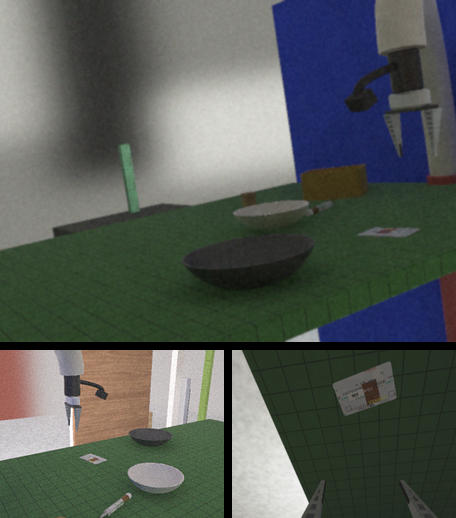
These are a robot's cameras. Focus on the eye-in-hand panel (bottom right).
Okay, the card at (366, 389) versus the spot at pixel (263, 410): which one's closer to the camera?
1. the spot at pixel (263, 410) 2. the card at (366, 389)
2

Would the spot at pixel (334, 447) be farther from the viewpoint than the spot at pixel (285, 354)?
1. Yes 2. No
1

camera to the spot at pixel (441, 441) longer than camera to the spot at pixel (277, 503)?
1. Yes 2. No
2

Guess how far the spot at pixel (274, 385) is from the lens.
1. 11.5 cm 2. 19.3 cm
2

